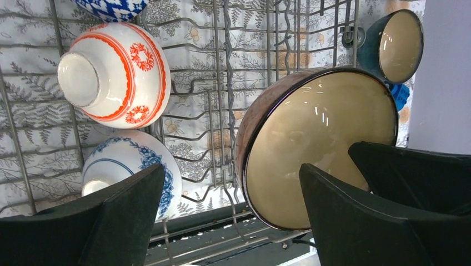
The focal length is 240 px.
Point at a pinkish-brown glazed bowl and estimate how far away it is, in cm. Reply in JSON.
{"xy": [324, 110], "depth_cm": 19.4}
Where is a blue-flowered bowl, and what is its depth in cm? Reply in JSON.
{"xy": [113, 10], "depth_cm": 22.7}
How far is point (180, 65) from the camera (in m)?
0.324
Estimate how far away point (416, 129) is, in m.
0.611
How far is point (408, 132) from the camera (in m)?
0.583
